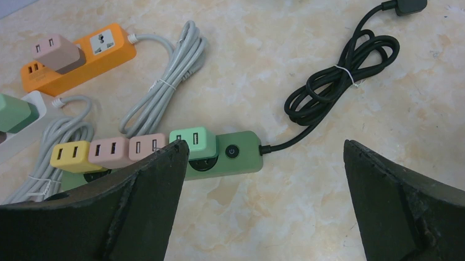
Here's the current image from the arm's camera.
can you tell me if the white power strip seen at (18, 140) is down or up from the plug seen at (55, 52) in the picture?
Down.
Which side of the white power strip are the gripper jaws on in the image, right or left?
Right.
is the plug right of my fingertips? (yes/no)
No.
